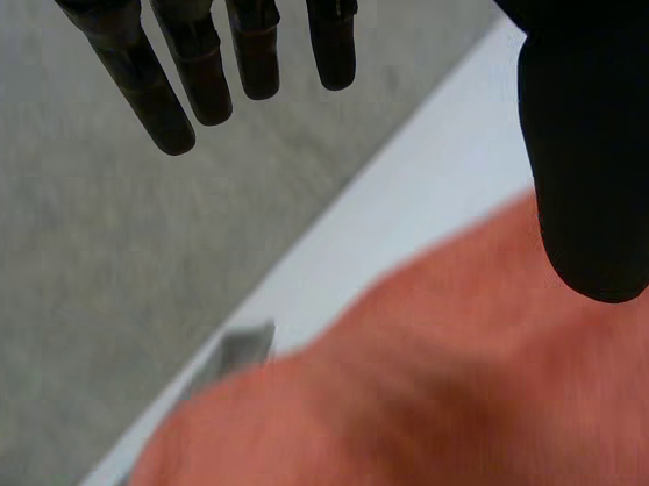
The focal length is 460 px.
<question>What's the distance from my viewpoint to the spot seen at (85, 245)?</question>
<answer>About 0.575m.</answer>
<question>Looking at this photo, what's the depth of the surface at (476, 136)?</question>
<answer>Looks like 0.570m.</answer>
<question>What distance separates the surface at (29, 472) from the camera?</question>
<answer>Around 0.593m.</answer>
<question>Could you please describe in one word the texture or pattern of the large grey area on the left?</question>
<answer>Mottled</answer>
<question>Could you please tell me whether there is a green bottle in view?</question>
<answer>No, there is no green bottle in view.</answer>
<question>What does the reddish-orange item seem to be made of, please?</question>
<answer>Soft cloth or fabric</answer>
